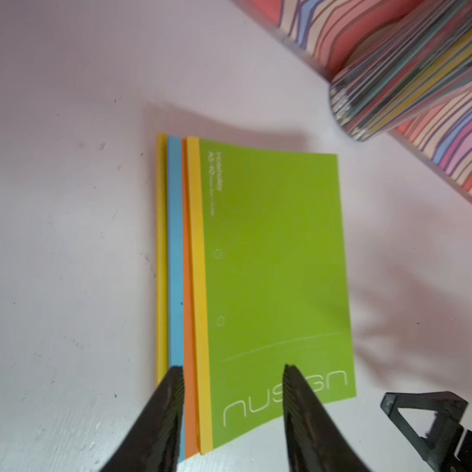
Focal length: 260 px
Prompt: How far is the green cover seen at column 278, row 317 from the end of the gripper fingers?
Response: 0.13 m

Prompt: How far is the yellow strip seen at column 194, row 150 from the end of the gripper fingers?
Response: 0.15 m

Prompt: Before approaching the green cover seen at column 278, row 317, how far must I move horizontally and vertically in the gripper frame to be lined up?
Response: right: 0.04 m / down: 0.07 m

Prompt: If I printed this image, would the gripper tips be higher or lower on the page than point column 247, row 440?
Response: higher

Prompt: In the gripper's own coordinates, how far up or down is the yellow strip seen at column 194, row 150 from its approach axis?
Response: up: 0.05 m

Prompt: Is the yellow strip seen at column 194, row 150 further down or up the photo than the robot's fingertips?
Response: up

